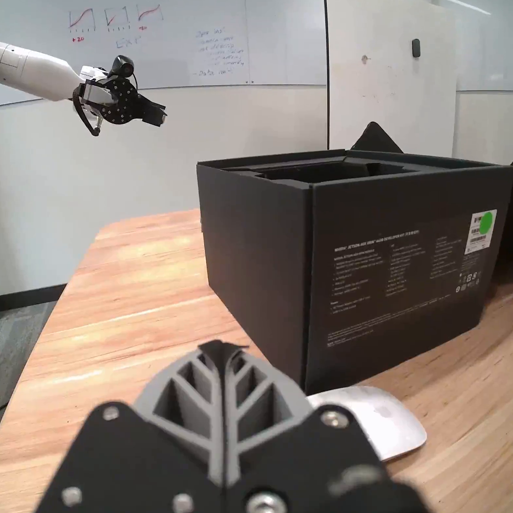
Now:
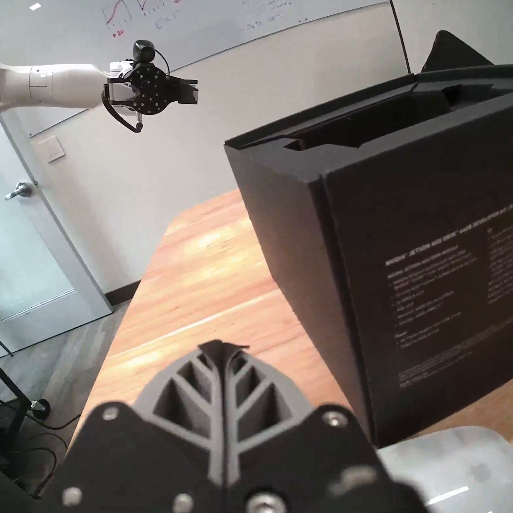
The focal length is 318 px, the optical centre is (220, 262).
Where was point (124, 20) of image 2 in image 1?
[87, 29]
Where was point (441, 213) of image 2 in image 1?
[369, 226]
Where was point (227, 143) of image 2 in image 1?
[200, 163]
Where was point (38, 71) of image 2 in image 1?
[13, 51]
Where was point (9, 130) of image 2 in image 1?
out of view
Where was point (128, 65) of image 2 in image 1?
[101, 74]
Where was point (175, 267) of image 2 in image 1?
[111, 266]
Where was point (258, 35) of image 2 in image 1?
[207, 83]
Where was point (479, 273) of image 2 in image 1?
[384, 272]
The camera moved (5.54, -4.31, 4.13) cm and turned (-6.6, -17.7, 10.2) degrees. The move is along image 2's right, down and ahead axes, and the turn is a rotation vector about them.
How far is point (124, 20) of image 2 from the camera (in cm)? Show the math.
Same point in image 1: (87, 29)
Lens distortion: too large to triangulate
Estimated depth ≈ 167.3 cm
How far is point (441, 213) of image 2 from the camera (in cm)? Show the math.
Same point in image 1: (369, 226)
Lens distortion: too large to triangulate
Estimated depth ≈ 10.4 cm
